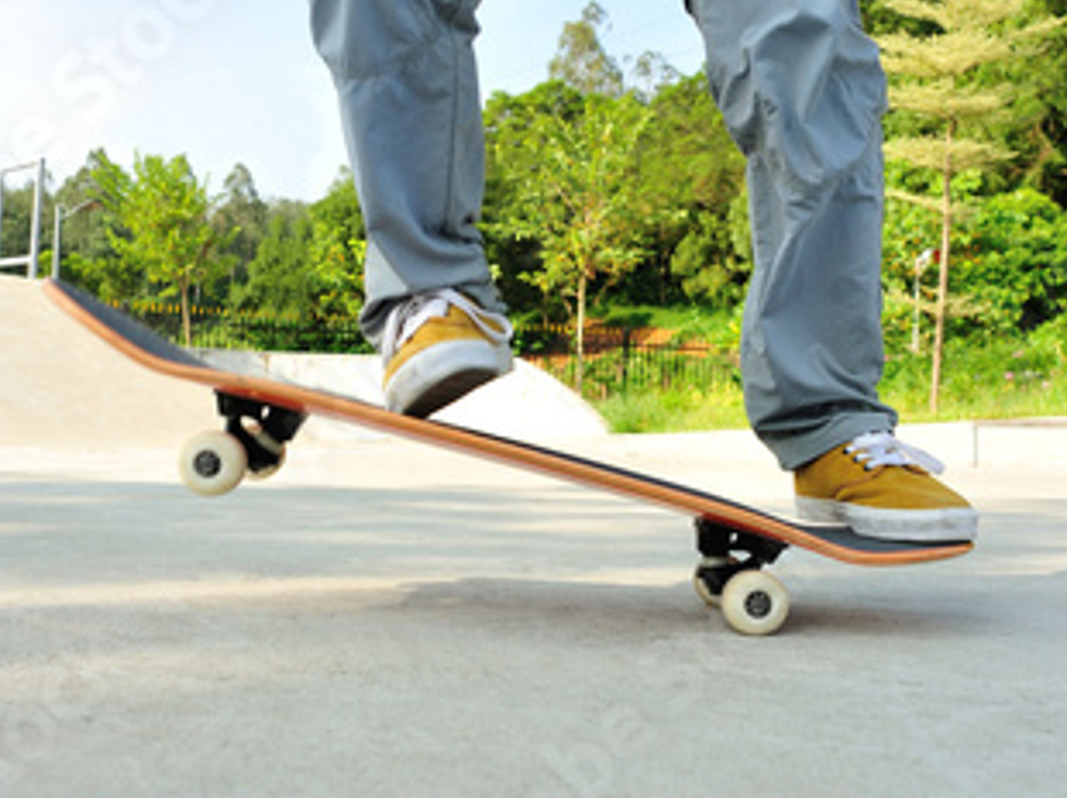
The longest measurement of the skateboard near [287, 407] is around 0.81 m.
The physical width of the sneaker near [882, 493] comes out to 0.09 m.
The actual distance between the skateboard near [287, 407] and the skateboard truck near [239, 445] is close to 0.05 m.
